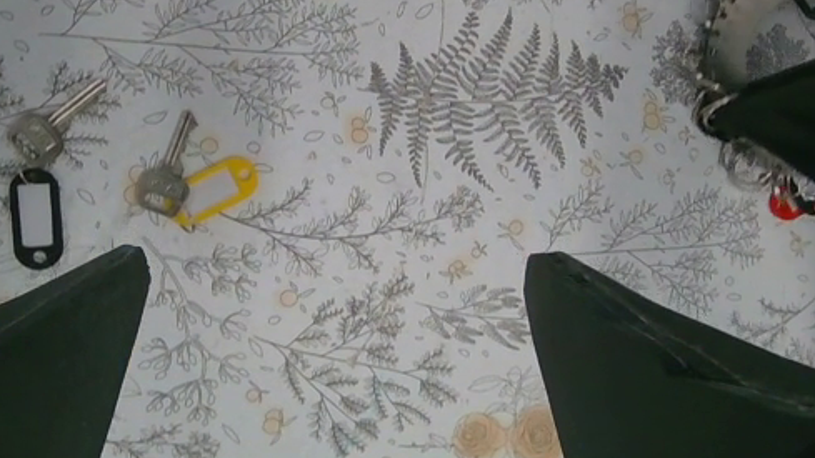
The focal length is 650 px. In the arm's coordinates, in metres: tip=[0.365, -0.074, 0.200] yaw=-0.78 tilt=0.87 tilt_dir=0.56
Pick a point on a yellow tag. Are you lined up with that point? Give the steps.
Yellow tag: pixel (199, 190)
Spot straight below the gripper: (242, 203)
Offset right in the picture ≈ -0.021 m
Offset up in the picture ≈ 0.007 m
Picture right, in the arm's axes = (cos(yaw), sin(yaw)) = (cos(-0.78), sin(-0.78)) = (0.711, -0.703)
Picture up, in the arm's axes = (-sin(yaw), cos(yaw)) = (0.703, 0.711)
Move = offset right × picture right + offset up × picture up = -0.021 × (0.711, -0.703) + 0.007 × (0.703, 0.711) = (-0.010, 0.020) m
Goal = tip + move = (0.365, -0.074) + (-0.010, 0.020) = (0.355, -0.054) m
Distance to move = √((-0.010)² + 0.020²) = 0.022 m
Lined up (within 0.02 m)? 0.022 ≥ 0.02, so no
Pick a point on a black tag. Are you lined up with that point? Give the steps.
Black tag: pixel (34, 210)
Spot straight below the gripper: (242, 203)
Offset right in the picture ≈ -0.098 m
Offset up in the picture ≈ -0.002 m
Picture right, in the arm's axes = (cos(yaw), sin(yaw)) = (cos(-0.78), sin(-0.78)) = (0.711, -0.703)
Picture up, in the arm's axes = (-sin(yaw), cos(yaw)) = (0.703, 0.711)
Move = offset right × picture right + offset up × picture up = -0.098 × (0.711, -0.703) + (-0.002) × (0.703, 0.711) = (-0.071, 0.067) m
Goal = tip + move = (0.365, -0.074) + (-0.071, 0.067) = (0.294, -0.007) m
Distance to move = √((-0.071)² + 0.067²) = 0.098 m
Lined up (within 0.02 m)? 0.098 ≥ 0.02, so no
